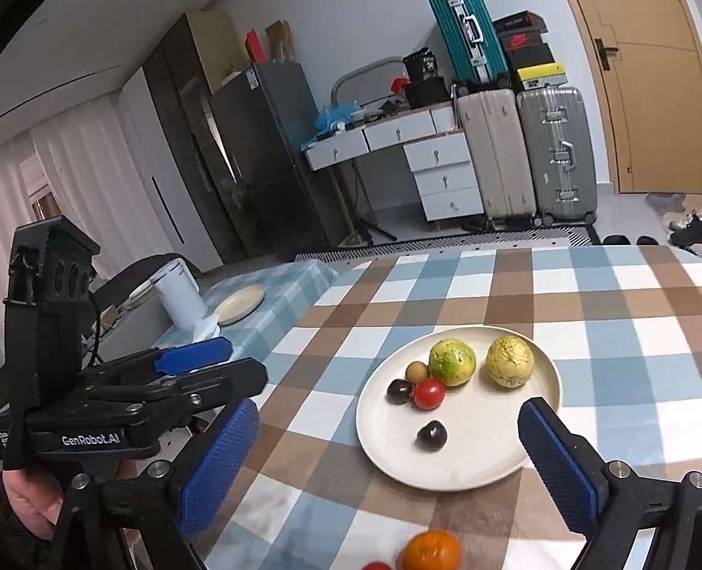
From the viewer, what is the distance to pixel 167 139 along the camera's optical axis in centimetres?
267.0

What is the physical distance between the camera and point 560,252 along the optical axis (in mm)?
460

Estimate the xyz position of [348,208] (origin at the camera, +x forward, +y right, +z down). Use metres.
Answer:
(2.470, -0.023, -0.592)

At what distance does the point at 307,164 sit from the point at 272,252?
3.079 ft

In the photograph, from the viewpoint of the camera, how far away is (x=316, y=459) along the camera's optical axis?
0.303 m

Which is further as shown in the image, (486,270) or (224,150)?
(224,150)

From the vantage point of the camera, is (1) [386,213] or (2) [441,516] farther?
(1) [386,213]

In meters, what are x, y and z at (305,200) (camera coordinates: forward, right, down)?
(2.250, -0.334, -0.606)

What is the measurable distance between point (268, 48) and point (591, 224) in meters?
2.760

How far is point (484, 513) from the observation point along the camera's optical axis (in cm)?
19.0

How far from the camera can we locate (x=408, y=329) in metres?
0.445

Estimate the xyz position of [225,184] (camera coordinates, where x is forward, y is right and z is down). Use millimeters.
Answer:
(2668, -1145, -912)

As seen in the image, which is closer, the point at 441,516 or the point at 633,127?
the point at 441,516

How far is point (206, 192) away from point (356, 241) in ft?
5.375

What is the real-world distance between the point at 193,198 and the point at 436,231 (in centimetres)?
244.9

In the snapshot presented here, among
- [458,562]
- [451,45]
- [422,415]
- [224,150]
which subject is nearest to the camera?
[458,562]

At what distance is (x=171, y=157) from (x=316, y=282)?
2.764 metres

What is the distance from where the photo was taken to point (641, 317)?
0.896 feet

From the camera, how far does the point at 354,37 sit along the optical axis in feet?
6.278

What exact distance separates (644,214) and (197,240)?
396.3cm

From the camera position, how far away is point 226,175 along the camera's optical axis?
2.599 m

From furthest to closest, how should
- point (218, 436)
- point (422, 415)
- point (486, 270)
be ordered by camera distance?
point (486, 270) > point (422, 415) > point (218, 436)

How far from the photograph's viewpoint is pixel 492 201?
1.687m
